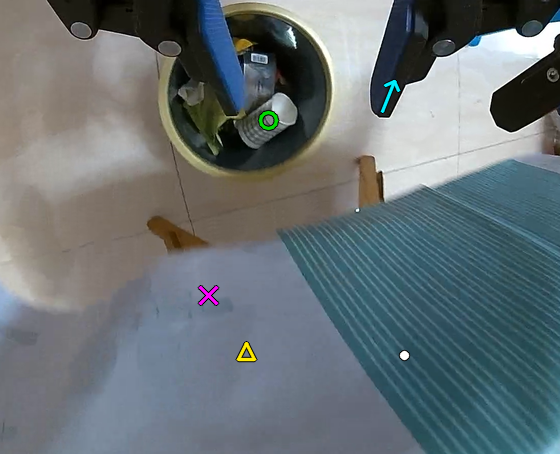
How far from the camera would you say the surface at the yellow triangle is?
100 mm

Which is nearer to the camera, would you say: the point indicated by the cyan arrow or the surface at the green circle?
The point indicated by the cyan arrow

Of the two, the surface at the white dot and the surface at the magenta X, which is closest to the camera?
The surface at the white dot

